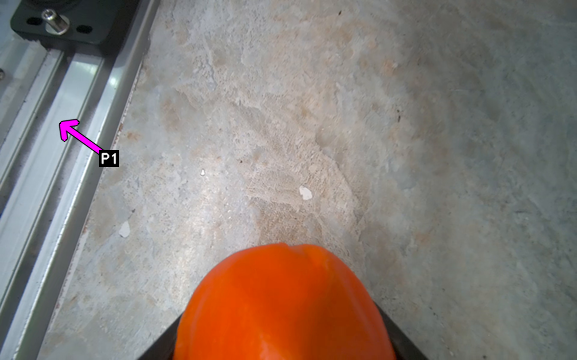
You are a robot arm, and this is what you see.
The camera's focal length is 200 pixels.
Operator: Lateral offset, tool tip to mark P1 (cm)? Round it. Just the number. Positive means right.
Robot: -15
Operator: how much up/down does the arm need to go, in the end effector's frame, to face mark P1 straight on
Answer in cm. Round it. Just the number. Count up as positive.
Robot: 6
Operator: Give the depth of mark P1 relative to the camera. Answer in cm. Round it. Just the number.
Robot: 14
